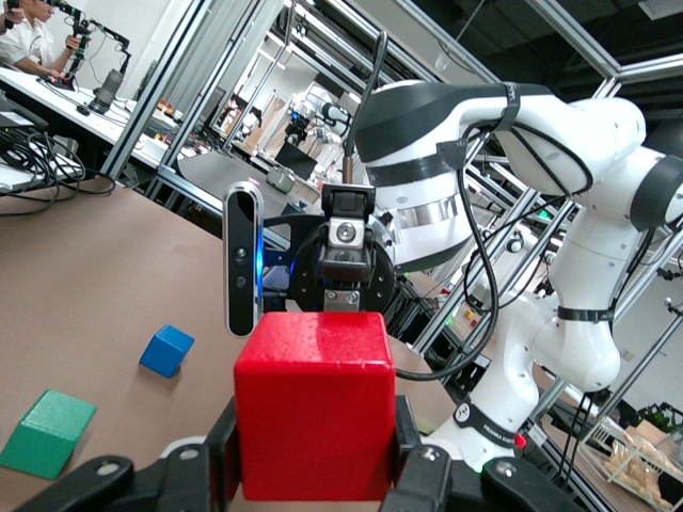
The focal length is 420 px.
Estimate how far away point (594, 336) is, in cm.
65.8
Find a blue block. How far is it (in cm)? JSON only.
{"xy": [169, 346], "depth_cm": 59.9}
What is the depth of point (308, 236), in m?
0.309
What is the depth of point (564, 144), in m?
0.487
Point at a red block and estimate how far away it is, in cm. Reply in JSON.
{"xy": [314, 372], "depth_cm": 12.5}
